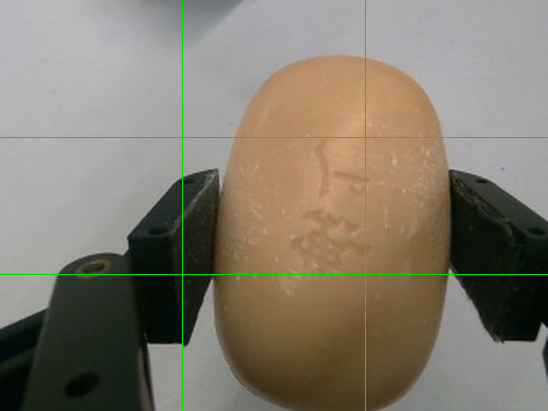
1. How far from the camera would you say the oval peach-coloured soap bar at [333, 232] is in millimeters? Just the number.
79
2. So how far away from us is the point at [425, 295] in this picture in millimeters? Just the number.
82
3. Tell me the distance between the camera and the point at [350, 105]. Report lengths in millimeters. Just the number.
89
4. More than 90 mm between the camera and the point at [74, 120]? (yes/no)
yes
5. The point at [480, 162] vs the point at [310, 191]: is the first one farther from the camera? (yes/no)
yes
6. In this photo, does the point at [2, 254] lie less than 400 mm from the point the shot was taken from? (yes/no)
yes
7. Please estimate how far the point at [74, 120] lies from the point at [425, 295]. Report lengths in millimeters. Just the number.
203
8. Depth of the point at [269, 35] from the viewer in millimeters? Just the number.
215
